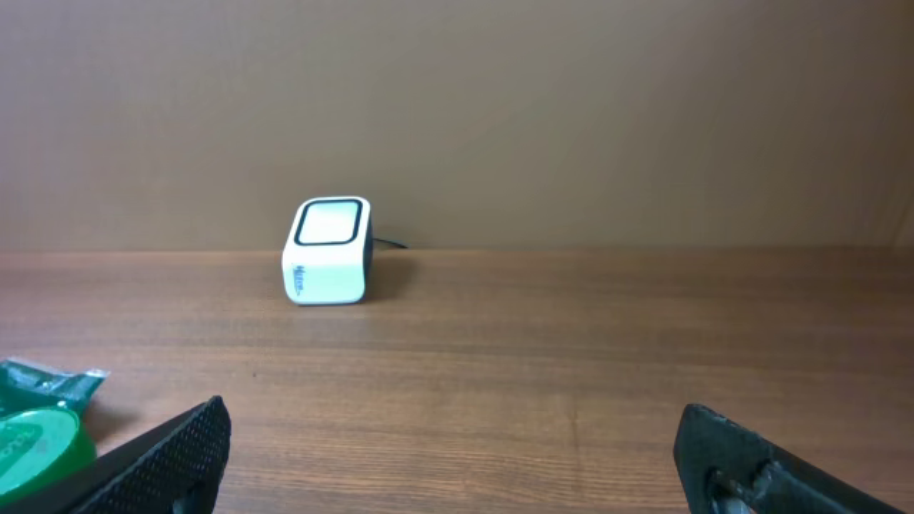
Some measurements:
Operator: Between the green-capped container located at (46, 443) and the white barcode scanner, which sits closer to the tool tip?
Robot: green-capped container
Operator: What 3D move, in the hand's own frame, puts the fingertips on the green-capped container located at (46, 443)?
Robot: left by 21.1 cm; down by 11.6 cm; forward by 10.2 cm
